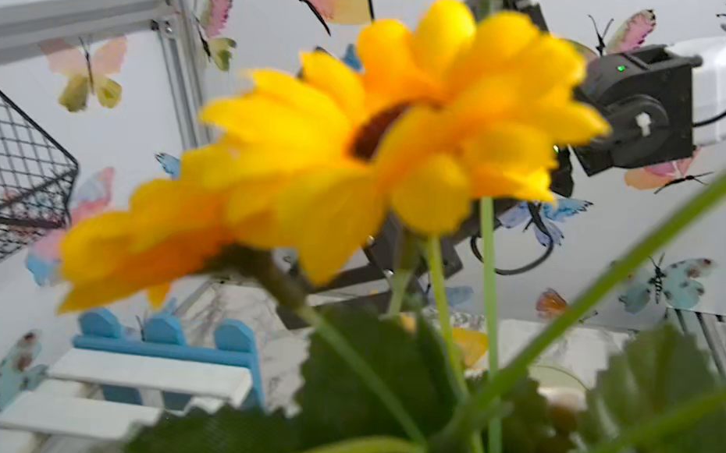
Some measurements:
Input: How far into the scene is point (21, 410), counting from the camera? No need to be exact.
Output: Approximately 28cm.
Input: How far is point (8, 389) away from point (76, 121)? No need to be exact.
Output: Close to 27cm.
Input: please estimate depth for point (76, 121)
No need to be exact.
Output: 66cm or so.
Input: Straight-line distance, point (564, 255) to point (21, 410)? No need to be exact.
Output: About 66cm, straight-line.
